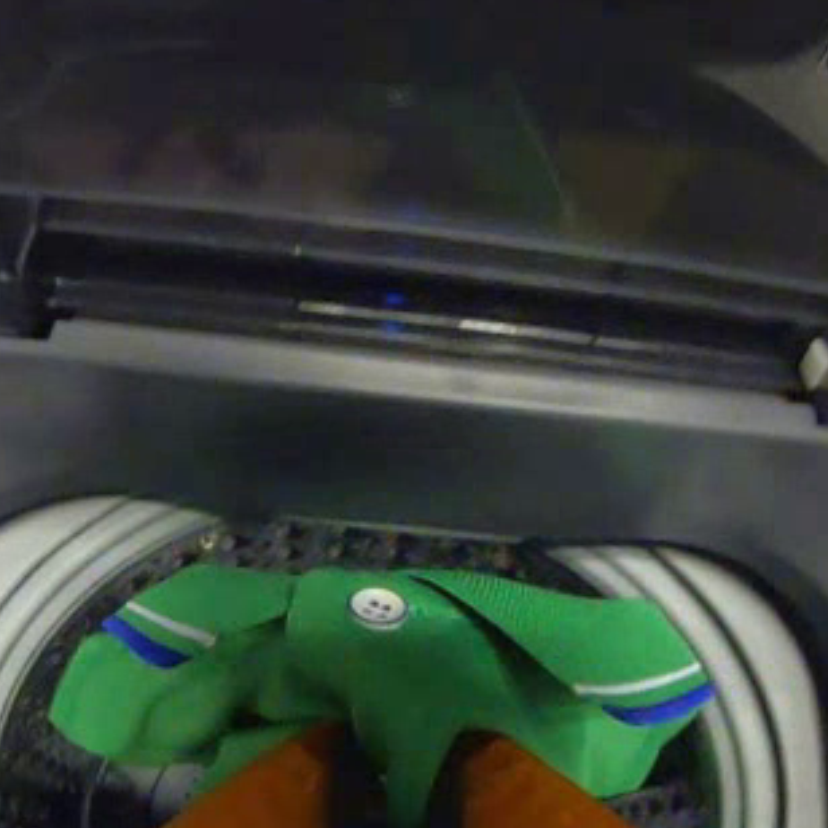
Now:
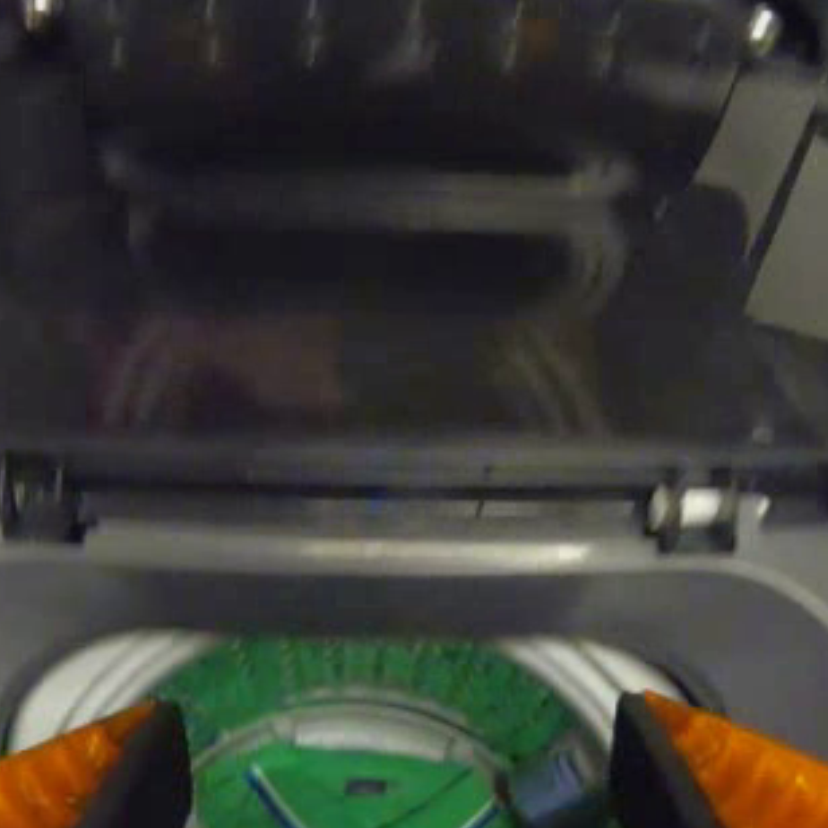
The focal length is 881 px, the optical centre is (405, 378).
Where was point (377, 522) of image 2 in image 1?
[455, 346]
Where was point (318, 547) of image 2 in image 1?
[366, 363]
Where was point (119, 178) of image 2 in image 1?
out of view
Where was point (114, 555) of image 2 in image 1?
[86, 352]
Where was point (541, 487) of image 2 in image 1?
[673, 312]
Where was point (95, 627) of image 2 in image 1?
[41, 484]
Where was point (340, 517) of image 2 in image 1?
[399, 333]
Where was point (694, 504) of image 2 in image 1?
out of view
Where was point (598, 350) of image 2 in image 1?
[783, 122]
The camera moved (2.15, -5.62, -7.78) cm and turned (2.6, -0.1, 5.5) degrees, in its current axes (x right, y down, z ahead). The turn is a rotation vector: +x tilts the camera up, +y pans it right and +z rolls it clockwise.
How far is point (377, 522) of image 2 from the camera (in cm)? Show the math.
In image 1: (455, 346)
Lens distortion: too large to triangulate
Depth ≈ 29.3 cm
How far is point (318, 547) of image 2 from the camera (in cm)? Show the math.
In image 1: (366, 363)
Lens distortion: too large to triangulate
Depth ≈ 28.3 cm
